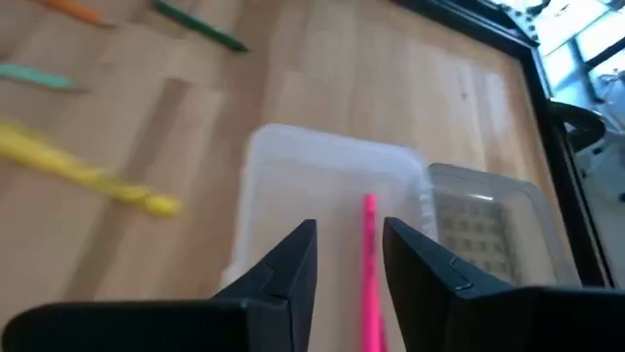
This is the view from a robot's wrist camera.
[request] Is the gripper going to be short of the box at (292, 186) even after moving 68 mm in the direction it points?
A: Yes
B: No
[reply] A
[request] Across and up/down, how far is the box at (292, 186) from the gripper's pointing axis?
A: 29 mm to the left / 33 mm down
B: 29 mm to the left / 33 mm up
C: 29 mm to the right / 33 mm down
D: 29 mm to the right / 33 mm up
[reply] A
